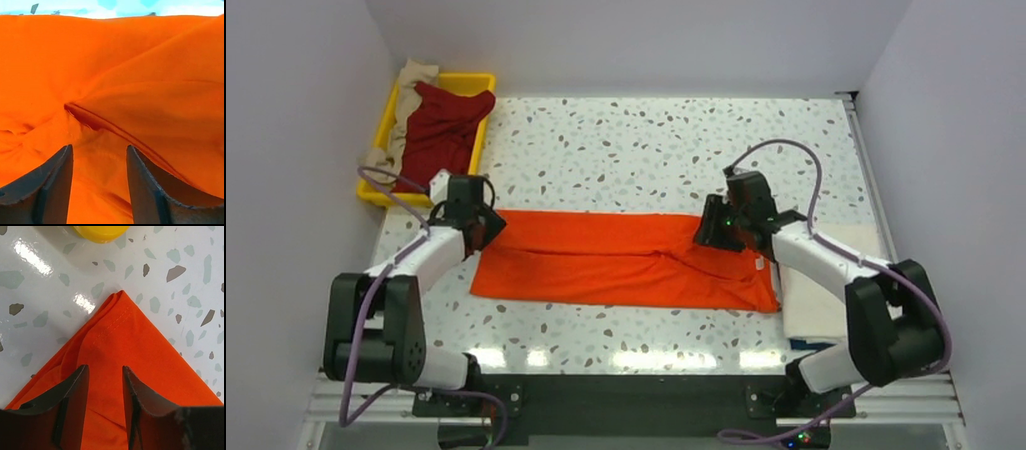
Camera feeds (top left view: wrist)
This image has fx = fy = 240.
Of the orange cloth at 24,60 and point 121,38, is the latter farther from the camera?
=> No.
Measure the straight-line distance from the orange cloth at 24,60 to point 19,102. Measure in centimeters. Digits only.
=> 3.7
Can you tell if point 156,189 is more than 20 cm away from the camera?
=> No.
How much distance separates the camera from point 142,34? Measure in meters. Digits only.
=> 0.159
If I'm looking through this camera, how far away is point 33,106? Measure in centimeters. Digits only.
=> 20.0
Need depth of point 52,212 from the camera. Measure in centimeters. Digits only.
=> 8.2
